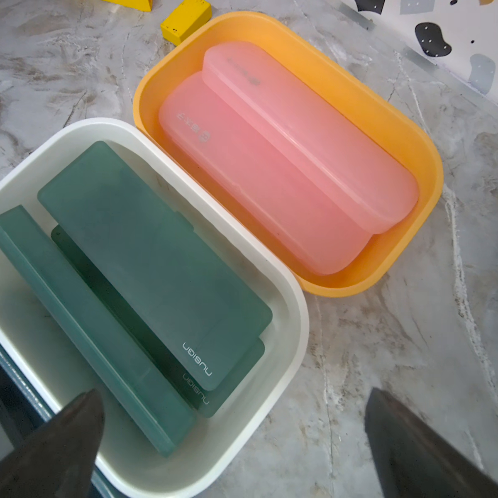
If this picture were projected onto a screen, which side would the green cases at <154, 276> be on for the audience in front: left or right?
left
If only the right half of the picture were blacked out, would the green cases at <154, 276> be mostly blacked out too?
no
